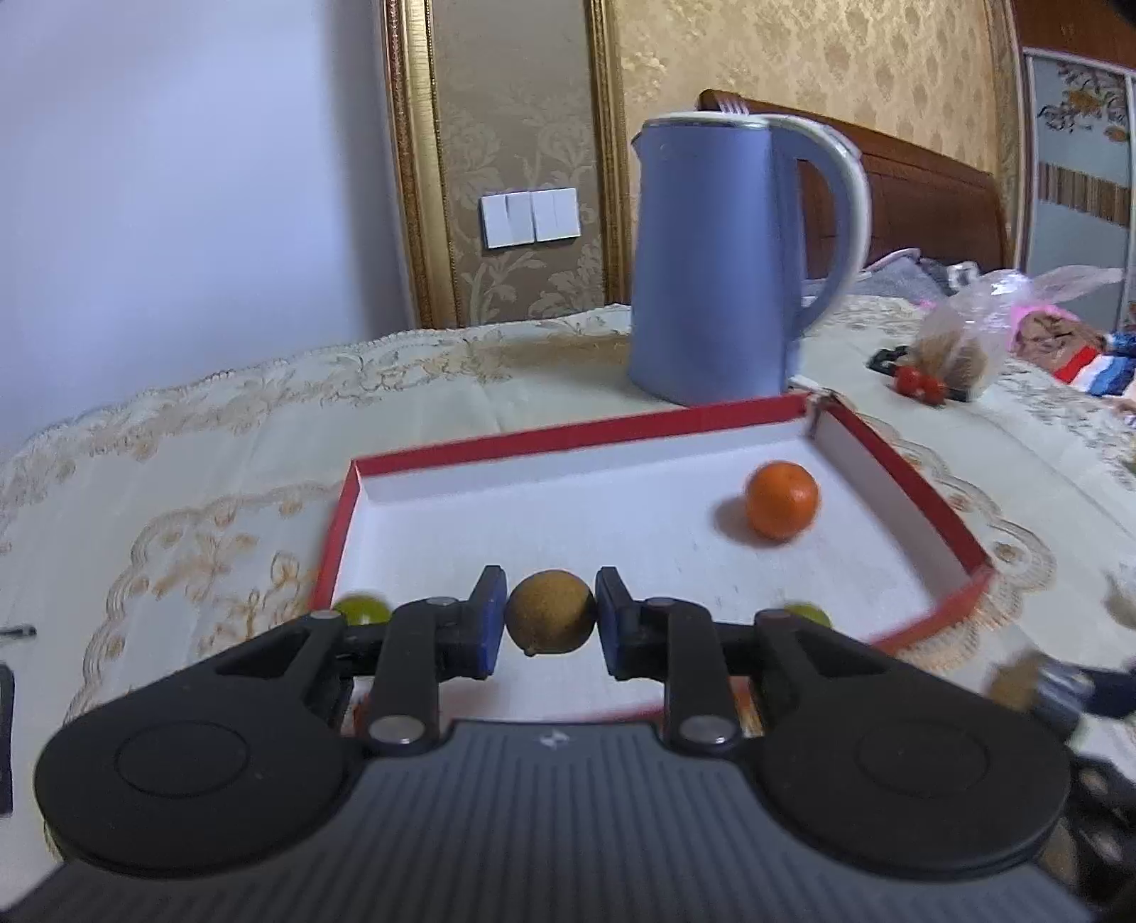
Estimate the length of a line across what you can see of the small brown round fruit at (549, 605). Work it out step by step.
Real size ~ 2.2 cm
Opposite edges: (547, 570), (553, 654)
Apparent size = sqrt((553 - 547)**2 + (654 - 570)**2) = 84 px
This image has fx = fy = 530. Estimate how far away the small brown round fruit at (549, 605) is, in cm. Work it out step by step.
Depth = focal length * real size / apparent size = 530 * 2.2 / 84 = 13.9 cm
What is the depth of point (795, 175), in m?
0.329
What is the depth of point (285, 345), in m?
0.827
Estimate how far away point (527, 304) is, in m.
0.905
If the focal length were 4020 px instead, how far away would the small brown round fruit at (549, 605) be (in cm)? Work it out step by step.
Depth = focal length * real size / apparent size = 4020 * 2.2 / 84 = 105.3 cm
